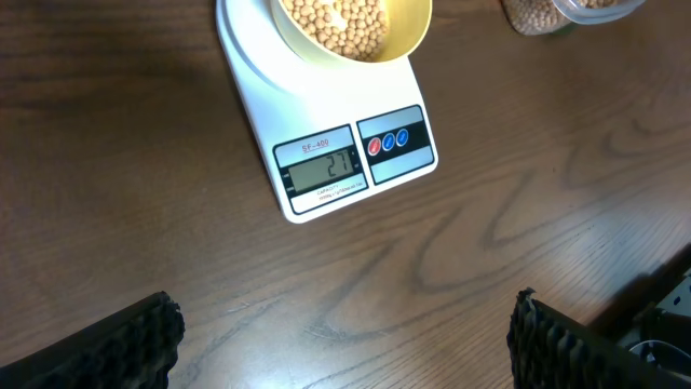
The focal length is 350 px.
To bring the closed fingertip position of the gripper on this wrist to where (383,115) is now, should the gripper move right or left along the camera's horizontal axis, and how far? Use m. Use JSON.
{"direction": "right", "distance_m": 0.031}

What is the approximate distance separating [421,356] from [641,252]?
1.158 ft

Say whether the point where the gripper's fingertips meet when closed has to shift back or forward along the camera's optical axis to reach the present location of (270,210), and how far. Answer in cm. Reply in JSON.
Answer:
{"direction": "forward", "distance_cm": 18.1}

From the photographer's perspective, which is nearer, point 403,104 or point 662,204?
point 403,104

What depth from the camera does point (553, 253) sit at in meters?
0.390

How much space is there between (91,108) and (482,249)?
35.0cm

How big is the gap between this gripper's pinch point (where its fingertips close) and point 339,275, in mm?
200

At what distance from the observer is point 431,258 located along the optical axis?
0.328 meters

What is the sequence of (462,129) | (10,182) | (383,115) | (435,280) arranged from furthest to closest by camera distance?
(462,129)
(435,280)
(383,115)
(10,182)

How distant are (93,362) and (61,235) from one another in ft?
0.682

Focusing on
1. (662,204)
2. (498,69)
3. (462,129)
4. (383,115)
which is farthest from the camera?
(662,204)

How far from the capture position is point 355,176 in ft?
0.948

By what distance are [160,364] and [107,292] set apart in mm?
180

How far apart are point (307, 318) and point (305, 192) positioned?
100 millimetres

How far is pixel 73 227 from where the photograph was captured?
22.6 centimetres

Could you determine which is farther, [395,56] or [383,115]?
[383,115]

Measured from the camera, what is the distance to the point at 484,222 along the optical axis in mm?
357

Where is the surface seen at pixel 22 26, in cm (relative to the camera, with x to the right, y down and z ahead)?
(-21.3, -11.0, 22.7)

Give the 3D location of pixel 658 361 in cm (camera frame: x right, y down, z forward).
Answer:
(33.0, 17.8, 37.1)

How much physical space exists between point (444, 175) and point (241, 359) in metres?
0.239

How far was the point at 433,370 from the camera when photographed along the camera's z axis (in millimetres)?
317

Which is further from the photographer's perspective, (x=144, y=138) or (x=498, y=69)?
(x=498, y=69)

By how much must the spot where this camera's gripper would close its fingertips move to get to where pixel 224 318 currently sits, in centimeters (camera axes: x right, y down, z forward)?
(-9.0, 5.7, 16.0)

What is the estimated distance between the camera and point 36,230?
0.717 feet

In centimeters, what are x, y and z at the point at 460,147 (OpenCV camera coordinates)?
(11.3, -4.8, 35.6)

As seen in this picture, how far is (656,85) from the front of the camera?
507mm

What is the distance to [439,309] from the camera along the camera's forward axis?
326mm
